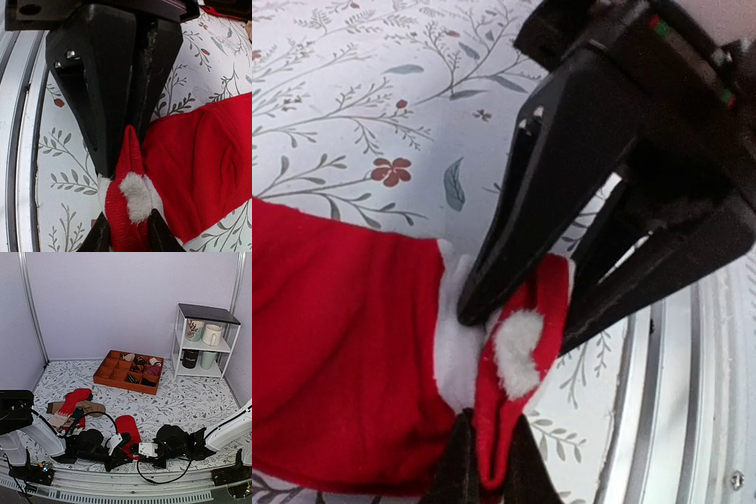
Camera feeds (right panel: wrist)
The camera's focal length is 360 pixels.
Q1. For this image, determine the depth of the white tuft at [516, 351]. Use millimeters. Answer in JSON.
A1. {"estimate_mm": 85}

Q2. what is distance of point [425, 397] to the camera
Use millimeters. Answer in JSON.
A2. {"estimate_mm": 96}

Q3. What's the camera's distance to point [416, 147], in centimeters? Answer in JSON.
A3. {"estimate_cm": 15.5}

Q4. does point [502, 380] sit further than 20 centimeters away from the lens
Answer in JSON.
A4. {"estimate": false}

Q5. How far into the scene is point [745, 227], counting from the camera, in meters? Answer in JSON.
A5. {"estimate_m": 0.080}

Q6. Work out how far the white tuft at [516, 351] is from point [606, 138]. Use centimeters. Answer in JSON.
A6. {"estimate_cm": 5.4}

